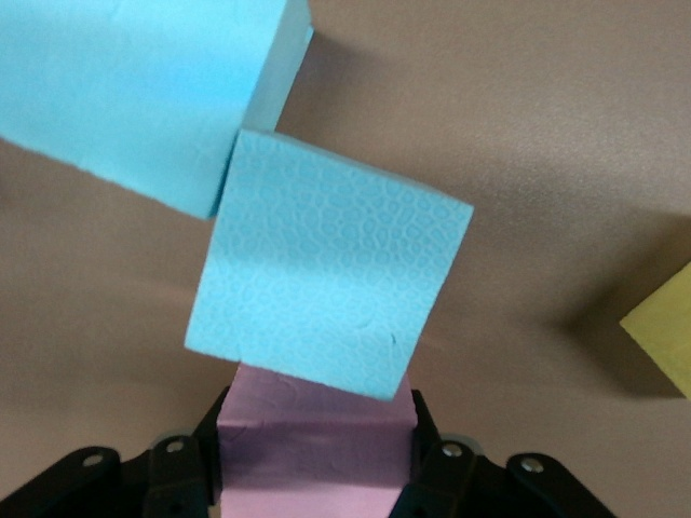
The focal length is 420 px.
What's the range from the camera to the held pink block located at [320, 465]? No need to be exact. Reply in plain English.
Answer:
Roughly 125 mm.
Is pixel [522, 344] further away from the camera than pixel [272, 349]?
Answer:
Yep
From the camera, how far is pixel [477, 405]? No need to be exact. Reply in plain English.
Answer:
Somewhere near 192 mm.
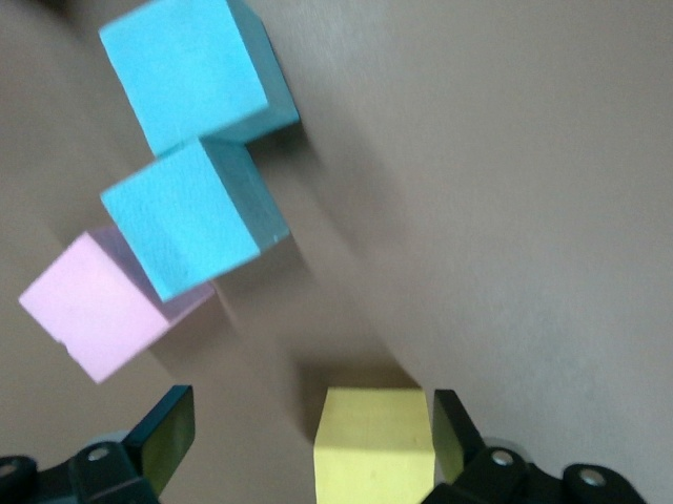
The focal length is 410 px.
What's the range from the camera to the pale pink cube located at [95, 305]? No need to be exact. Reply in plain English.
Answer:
Roughly 210 mm.
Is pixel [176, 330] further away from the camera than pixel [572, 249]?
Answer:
Yep
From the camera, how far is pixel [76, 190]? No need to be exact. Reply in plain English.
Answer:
Somewhere near 261 mm.
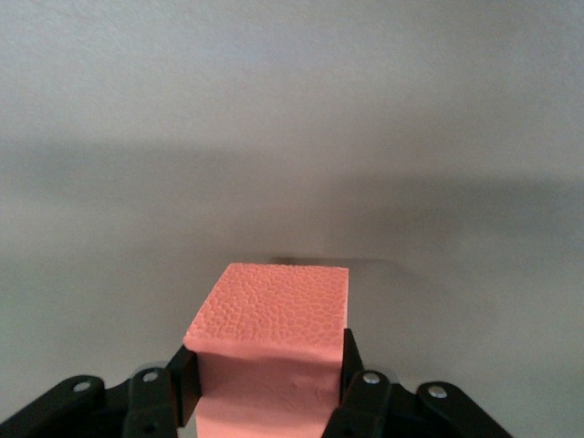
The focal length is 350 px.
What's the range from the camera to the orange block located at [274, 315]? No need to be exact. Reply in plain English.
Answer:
Roughly 135 mm.
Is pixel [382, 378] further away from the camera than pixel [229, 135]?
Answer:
Nope
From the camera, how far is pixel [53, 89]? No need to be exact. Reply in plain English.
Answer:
Somewhere near 177 mm.
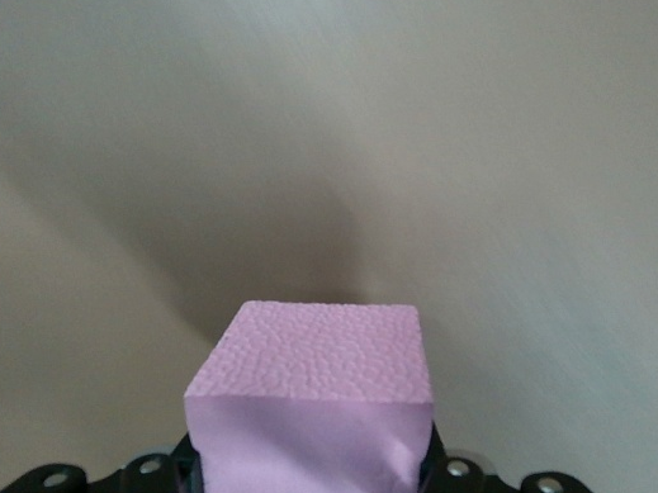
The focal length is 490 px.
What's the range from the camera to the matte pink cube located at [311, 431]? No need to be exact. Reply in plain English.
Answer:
Roughly 116 mm.
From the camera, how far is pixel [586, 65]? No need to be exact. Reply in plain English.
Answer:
Somewhere near 183 mm.
